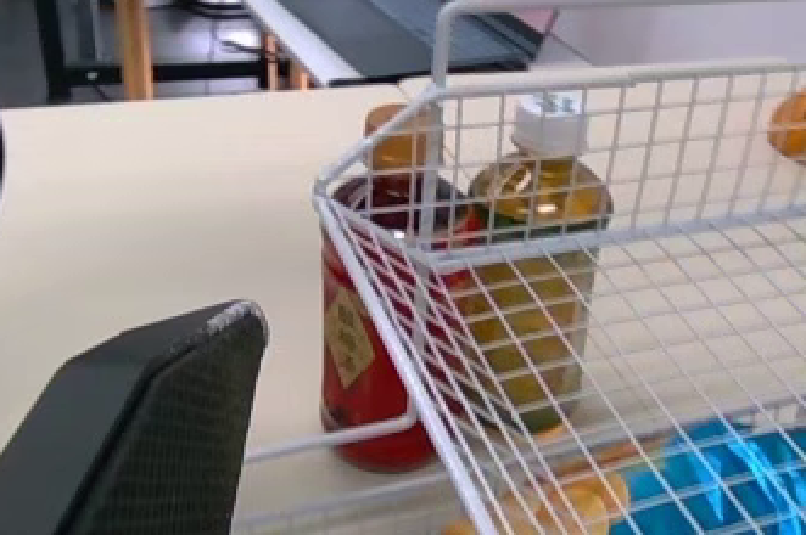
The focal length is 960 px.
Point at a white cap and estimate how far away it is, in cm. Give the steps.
Position in the image: (549, 122)
Endpoints: (515, 125), (585, 125)
Apparent size = 585 - 515 = 70 px
Physical size ≈ 2.8 cm
Distance = focal length × physical size / apparent size = 960 × 2.8 / 70 = 38.4 cm
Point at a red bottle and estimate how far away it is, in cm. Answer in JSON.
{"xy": [364, 390], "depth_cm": 38.3}
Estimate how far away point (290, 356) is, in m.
0.462
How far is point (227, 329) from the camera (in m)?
0.090
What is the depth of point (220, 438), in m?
0.088
